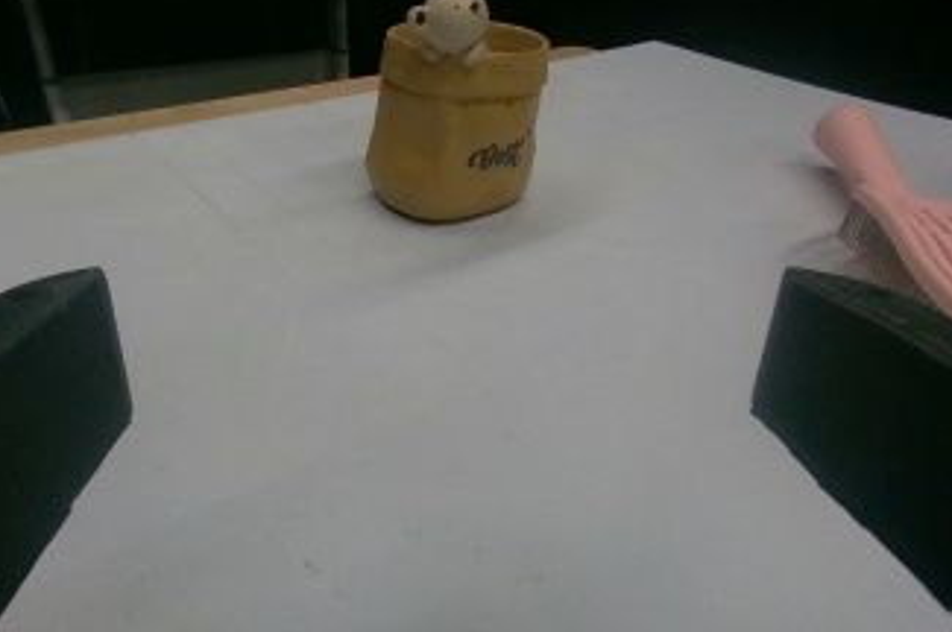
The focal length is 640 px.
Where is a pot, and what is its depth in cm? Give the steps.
Position in the image: (458, 121)
Edges: (378, 90), (537, 116)
Apparent span = sqrt((537 - 378)^2 + (116 - 90)^2) = 161 px
Real span: about 7.5 cm
Depth = focal length * real span / apparent span = 640 * 7.5 / 161 = 29.8 cm
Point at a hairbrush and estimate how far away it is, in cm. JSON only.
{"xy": [947, 235], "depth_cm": 24.3}
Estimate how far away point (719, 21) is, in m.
1.16
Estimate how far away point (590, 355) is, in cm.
23.3
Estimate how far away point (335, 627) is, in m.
0.15
